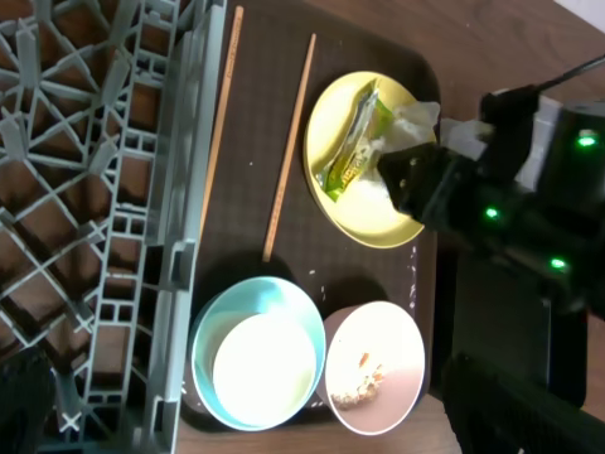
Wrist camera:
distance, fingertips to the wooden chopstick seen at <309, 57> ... 15.2 inches
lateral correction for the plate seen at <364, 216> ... right
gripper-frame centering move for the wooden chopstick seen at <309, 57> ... right: 2.6 inches, then up: 1.8 inches
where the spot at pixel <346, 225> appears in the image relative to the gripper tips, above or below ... above
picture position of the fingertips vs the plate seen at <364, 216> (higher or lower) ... lower
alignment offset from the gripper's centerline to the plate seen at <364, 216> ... right: 5.1 inches, then down: 4.3 inches
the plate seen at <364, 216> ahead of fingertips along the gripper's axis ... 12.8 inches
